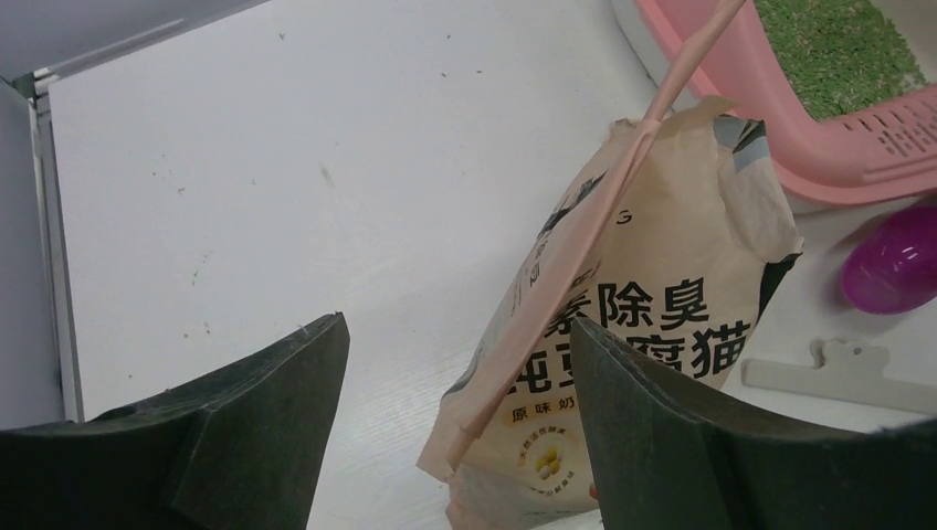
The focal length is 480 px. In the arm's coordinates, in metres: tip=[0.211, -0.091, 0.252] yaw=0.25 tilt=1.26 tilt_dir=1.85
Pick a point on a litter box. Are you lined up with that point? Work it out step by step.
Litter box: at (853, 159)
Spot straight below the gripper: (497, 404)
Gap right in the image ≈ 0.251 m
Gap up in the image ≈ 0.153 m
Image right, in the arm's axes = (cos(yaw), sin(yaw)) = (cos(0.25), sin(0.25)) = (0.969, 0.247)
Image up, in the arm's axes = (-sin(yaw), cos(yaw)) = (-0.247, 0.969)
Move = gap right × image right + gap up × image up = 0.251 × (0.969, 0.247) + 0.153 × (-0.247, 0.969) = (0.205, 0.210) m
New position = tip + move = (0.211, -0.091) + (0.205, 0.210) = (0.416, 0.119) m
Distance to move = √(0.205² + 0.210²) = 0.293 m
Lined up (within 0.02 m)? 0.293 ≥ 0.02, so no
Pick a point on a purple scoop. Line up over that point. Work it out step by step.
Purple scoop: at (890, 267)
Spot straight below the gripper: (497, 404)
Gap right in the image ≈ 0.292 m
Gap up in the image ≈ 0.093 m
Image right, in the arm's axes = (cos(yaw), sin(yaw)) = (cos(0.25), sin(0.25)) = (0.969, 0.247)
Image up, in the arm's axes = (-sin(yaw), cos(yaw)) = (-0.247, 0.969)
Move = gap right × image right + gap up × image up = 0.292 × (0.969, 0.247) + 0.093 × (-0.247, 0.969) = (0.260, 0.162) m
New position = tip + move = (0.211, -0.091) + (0.260, 0.162) = (0.471, 0.071) m
Distance to move = √(0.260² + 0.162²) = 0.306 m
Lined up already (within 0.02 m)? 0.306 ≥ 0.02, so no
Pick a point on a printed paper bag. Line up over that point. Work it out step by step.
Printed paper bag: at (694, 248)
Spot straight below the gripper: (497, 404)
Gap right in the image ≈ 0.090 m
Gap up in the image ≈ 0.041 m
Image right, in the arm's axes = (cos(yaw), sin(yaw)) = (cos(0.25), sin(0.25)) = (0.969, 0.247)
Image up, in the arm's axes = (-sin(yaw), cos(yaw)) = (-0.247, 0.969)
Move = gap right × image right + gap up × image up = 0.090 × (0.969, 0.247) + 0.041 × (-0.247, 0.969) = (0.077, 0.062) m
New position = tip + move = (0.211, -0.091) + (0.077, 0.062) = (0.288, -0.029) m
Distance to move = √(0.077² + 0.062²) = 0.099 m
Lined up already (within 0.02 m)? 0.099 ≥ 0.02, so no
